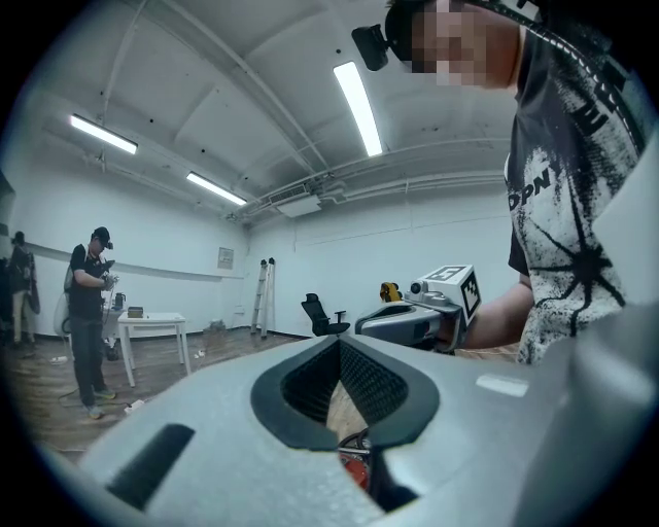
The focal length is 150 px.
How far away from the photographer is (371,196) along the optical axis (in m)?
3.002

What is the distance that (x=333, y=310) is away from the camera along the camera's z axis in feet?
10.636

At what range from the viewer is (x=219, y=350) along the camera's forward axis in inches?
100.86

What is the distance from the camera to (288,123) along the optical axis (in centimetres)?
187.9

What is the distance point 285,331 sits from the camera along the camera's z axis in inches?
147.78

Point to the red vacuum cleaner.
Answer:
[356,468]

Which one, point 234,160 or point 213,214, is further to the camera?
point 213,214

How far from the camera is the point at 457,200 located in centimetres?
234.1

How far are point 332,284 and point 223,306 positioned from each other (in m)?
3.324

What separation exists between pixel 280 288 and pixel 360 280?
2.147 metres

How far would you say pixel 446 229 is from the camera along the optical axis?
7.983ft

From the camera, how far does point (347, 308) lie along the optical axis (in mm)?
3106

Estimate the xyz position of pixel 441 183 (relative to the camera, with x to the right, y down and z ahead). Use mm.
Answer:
(2055, -1501, 2408)

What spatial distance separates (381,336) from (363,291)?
2942mm

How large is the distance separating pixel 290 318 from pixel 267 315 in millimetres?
841

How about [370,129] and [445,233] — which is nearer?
[370,129]

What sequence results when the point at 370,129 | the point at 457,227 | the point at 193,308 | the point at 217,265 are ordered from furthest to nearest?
the point at 217,265 → the point at 193,308 → the point at 457,227 → the point at 370,129

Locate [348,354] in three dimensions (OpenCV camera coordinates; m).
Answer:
(0.011, 0.061, 0.094)
